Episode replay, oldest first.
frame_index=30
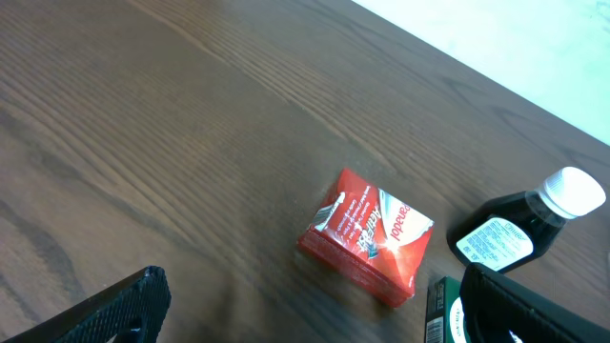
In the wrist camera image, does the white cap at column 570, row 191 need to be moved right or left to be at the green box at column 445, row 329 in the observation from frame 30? Left
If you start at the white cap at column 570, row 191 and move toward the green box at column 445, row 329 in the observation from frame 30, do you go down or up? Down
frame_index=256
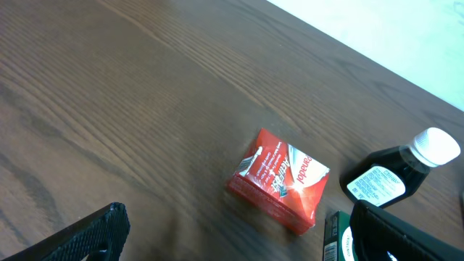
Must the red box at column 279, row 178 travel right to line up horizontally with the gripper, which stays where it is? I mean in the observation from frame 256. No
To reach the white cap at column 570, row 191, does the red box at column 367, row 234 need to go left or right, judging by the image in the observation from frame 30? Right
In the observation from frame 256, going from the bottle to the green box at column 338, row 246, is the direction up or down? Down
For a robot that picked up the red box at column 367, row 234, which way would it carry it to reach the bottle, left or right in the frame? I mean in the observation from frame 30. Right
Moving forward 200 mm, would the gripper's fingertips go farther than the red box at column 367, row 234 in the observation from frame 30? Yes
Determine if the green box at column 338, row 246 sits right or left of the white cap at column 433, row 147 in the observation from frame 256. Left
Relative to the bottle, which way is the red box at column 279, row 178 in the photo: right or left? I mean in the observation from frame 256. Left
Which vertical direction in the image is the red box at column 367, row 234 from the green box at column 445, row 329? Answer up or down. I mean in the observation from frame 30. Up
